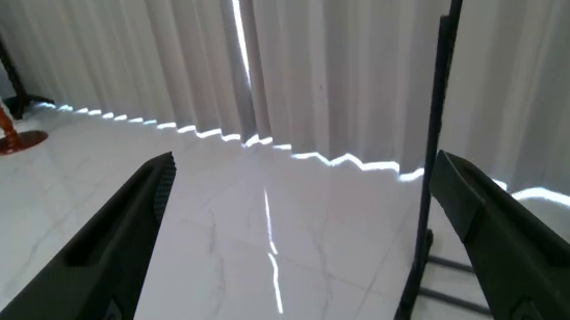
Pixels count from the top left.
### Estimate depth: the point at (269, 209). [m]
I'd estimate 1.442m.

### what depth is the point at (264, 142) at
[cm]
About 195.3cm.

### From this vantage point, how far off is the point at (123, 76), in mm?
The camera is 2334mm from the point at (123, 76).

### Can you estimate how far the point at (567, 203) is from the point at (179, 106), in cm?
Approximately 203.6cm.

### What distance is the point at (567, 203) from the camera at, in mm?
Looks like 1273mm.

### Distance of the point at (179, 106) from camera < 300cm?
Yep.

